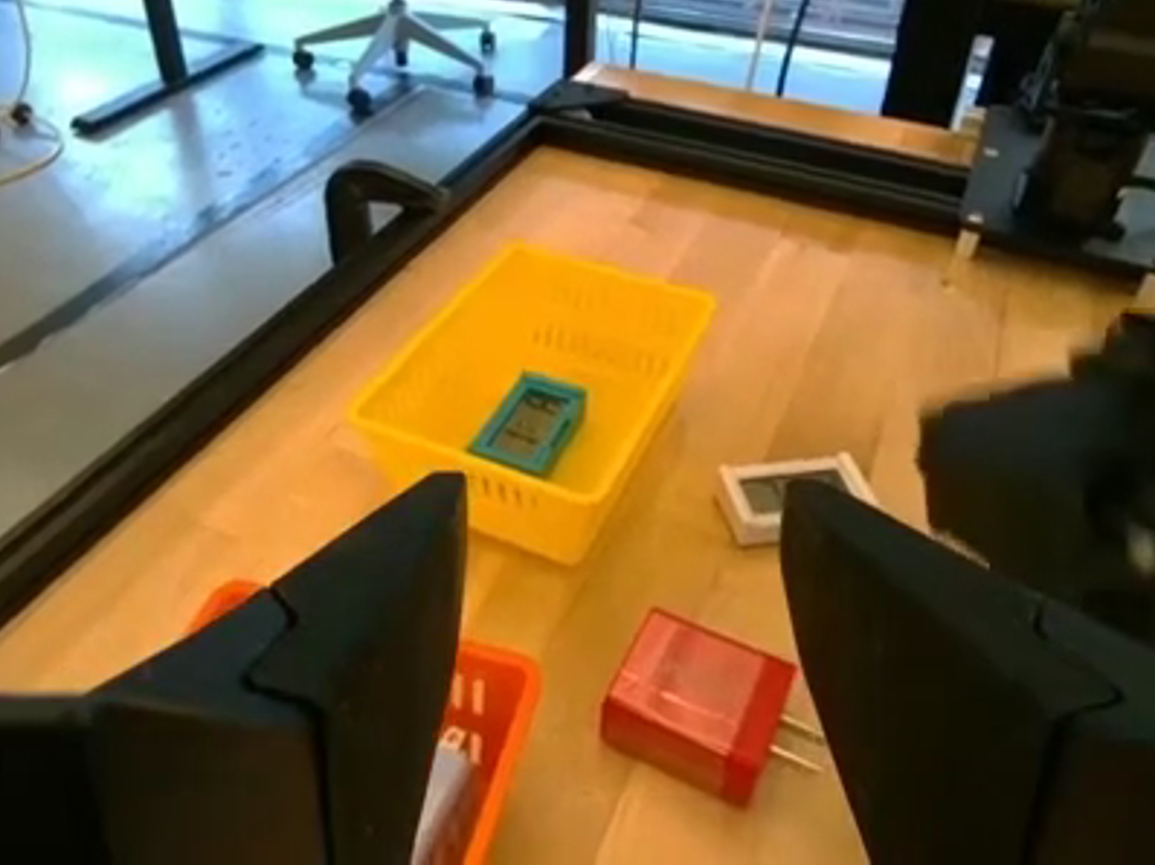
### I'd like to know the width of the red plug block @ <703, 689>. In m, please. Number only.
0.054

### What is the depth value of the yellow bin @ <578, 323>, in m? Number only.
0.487

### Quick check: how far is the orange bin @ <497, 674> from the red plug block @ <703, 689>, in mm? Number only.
76

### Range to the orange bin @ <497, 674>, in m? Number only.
0.292

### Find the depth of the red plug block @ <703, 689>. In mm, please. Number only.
319

